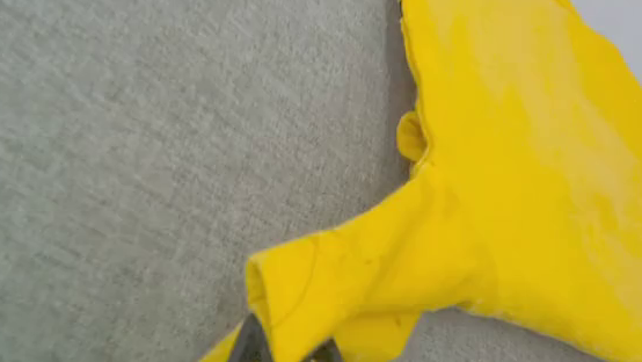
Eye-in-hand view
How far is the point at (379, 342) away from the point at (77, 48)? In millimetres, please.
approx. 98 millimetres

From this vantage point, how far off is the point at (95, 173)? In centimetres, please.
approx. 11.8 centimetres

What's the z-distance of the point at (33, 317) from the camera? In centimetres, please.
approx. 10.3 centimetres

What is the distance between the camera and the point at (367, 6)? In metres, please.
approx. 0.206 metres

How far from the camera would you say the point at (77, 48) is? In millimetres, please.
approx. 123 millimetres

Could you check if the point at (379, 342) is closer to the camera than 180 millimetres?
yes

